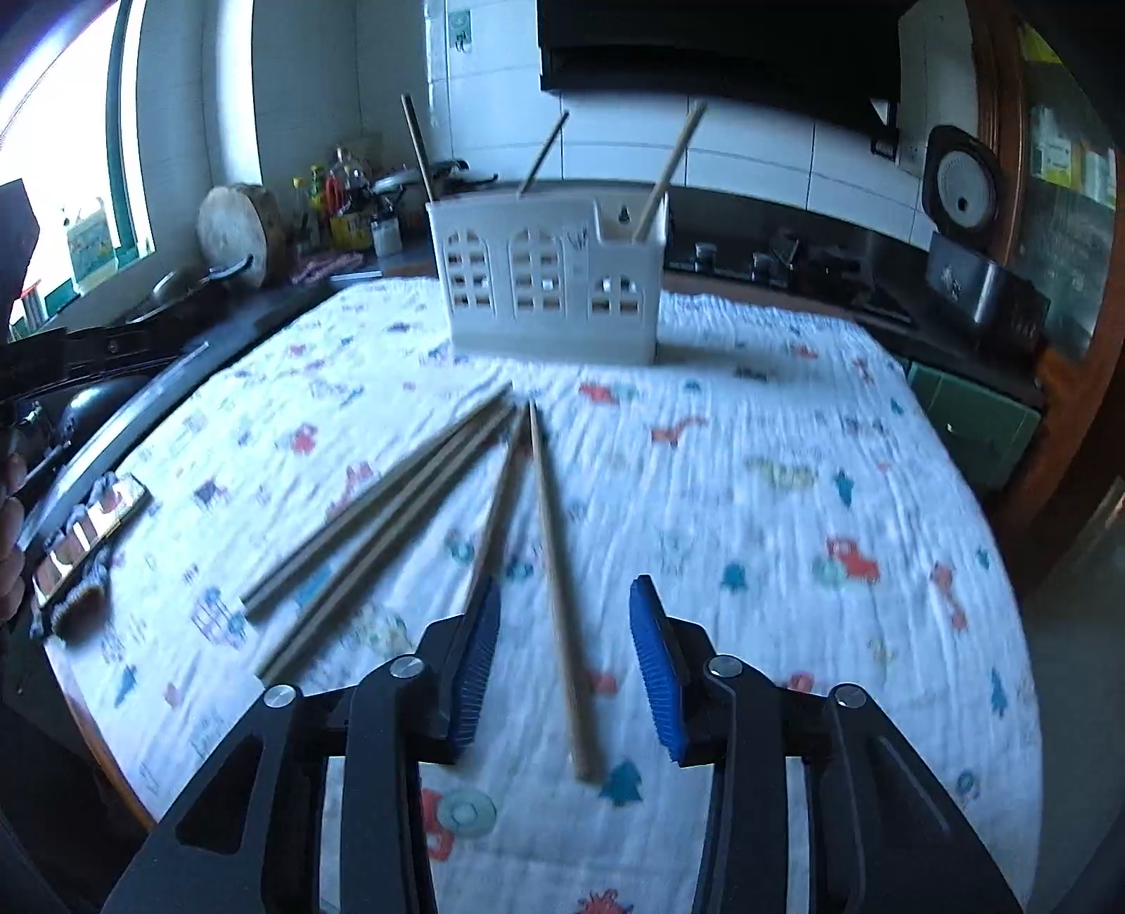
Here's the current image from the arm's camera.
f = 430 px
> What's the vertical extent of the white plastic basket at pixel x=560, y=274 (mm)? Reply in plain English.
Its top is 139 millimeters up.
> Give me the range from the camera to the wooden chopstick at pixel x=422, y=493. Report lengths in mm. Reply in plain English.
It's about 248 millimeters away.
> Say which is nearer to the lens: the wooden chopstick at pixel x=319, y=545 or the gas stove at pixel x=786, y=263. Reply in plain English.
The wooden chopstick sits closer.
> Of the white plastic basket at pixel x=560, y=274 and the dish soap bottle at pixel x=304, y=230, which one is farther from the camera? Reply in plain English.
Looks like the dish soap bottle.
